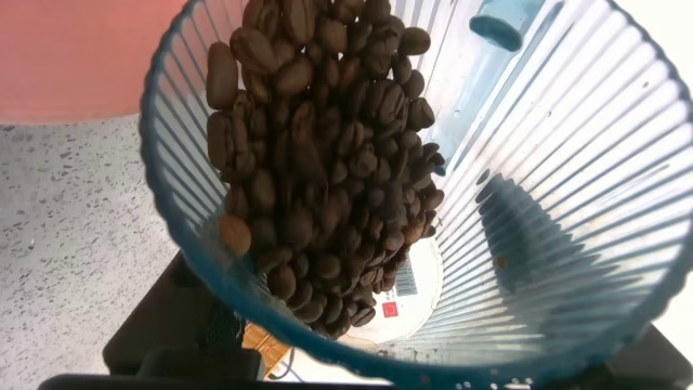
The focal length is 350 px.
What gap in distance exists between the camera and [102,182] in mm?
190

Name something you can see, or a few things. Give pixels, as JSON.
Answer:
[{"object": "cup", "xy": [563, 163]}, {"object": "pink bowl", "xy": [75, 54]}]

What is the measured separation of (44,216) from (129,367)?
15.8 cm

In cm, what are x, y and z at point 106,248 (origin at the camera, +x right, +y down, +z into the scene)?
(-15.9, 3.3, 23.4)

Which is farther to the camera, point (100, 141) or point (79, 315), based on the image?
point (79, 315)

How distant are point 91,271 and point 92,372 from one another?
19.7 centimetres

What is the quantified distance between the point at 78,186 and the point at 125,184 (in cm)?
2.8

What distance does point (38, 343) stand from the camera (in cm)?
24.6

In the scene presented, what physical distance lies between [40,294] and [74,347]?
0.11 m

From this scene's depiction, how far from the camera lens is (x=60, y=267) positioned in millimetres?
210

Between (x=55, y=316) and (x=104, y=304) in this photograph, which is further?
(x=104, y=304)

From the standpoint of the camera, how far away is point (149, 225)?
258 millimetres

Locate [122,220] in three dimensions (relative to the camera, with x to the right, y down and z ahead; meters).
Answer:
(-0.144, 0.014, 0.227)

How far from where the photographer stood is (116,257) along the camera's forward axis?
0.820 feet

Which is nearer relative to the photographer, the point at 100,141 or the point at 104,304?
the point at 100,141

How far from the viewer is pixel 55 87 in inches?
2.70

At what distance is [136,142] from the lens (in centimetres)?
19.1

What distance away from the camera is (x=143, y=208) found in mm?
236
